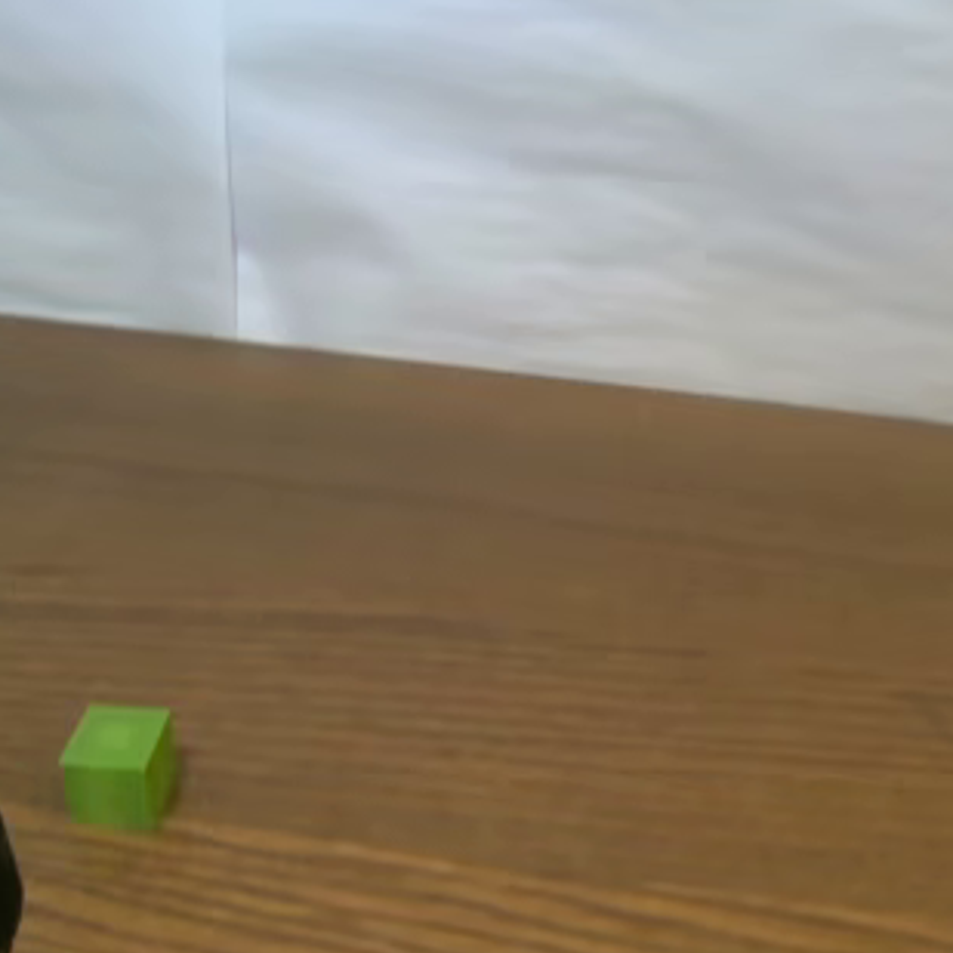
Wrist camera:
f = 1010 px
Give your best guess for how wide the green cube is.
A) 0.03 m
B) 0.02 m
A)
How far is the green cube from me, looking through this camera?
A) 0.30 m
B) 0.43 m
A)
